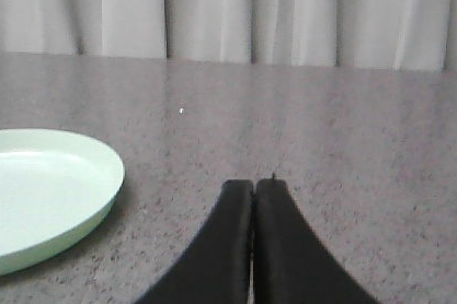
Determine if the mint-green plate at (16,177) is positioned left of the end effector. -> Yes
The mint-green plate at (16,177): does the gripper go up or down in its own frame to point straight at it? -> Down
